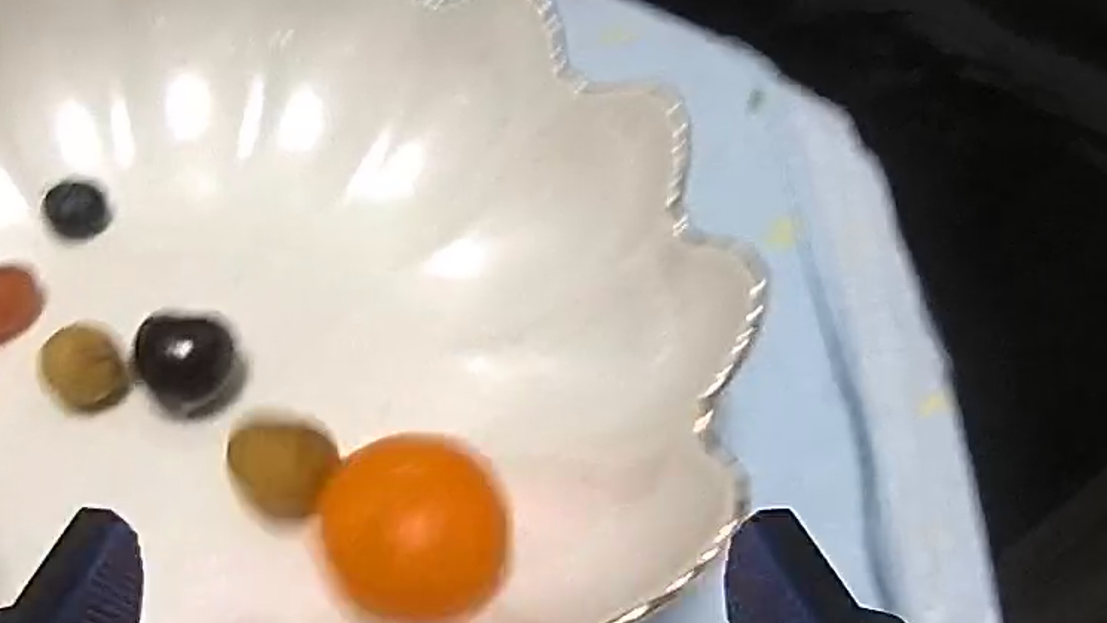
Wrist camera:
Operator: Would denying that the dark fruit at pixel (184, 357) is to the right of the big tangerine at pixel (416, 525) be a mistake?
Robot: no
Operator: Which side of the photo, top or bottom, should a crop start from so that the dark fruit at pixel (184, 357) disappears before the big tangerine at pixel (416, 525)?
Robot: top
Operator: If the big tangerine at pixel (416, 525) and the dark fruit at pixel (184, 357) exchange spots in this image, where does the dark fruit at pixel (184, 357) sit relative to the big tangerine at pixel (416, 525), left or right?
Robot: right
